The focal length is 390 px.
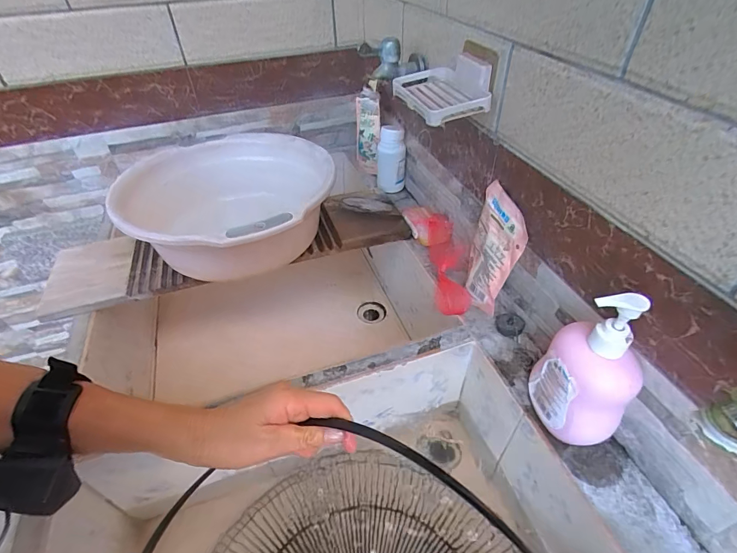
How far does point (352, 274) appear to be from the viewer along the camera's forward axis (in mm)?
877

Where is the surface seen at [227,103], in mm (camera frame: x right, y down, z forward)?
(-298, -366, 830)

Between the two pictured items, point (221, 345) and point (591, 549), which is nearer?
point (591, 549)

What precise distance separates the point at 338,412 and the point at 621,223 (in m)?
0.29

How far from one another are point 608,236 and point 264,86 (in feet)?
2.37

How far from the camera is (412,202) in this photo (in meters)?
0.78

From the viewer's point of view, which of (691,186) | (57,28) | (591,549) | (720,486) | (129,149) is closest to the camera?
(691,186)

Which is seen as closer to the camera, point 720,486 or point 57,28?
point 720,486

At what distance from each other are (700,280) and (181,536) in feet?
2.10

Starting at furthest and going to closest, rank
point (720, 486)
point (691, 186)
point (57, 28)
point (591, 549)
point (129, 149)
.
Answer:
point (129, 149), point (57, 28), point (591, 549), point (720, 486), point (691, 186)

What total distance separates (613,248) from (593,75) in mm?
151

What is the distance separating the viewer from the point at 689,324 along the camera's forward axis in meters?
0.31

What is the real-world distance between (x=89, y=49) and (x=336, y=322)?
0.65 metres

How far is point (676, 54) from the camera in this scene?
0.880 ft

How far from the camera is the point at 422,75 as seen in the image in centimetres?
52.1

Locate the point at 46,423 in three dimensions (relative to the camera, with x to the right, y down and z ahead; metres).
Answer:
(-0.235, 0.107, 0.287)

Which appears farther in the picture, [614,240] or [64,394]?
[614,240]

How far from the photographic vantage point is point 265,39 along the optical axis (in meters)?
0.77

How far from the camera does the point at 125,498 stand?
477 mm

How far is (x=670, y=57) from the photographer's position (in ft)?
0.89

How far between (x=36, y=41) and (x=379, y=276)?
71.8 centimetres

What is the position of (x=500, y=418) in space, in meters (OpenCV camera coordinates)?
(0.166, 0.178, 0.495)

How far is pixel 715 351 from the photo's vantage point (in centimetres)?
29.9
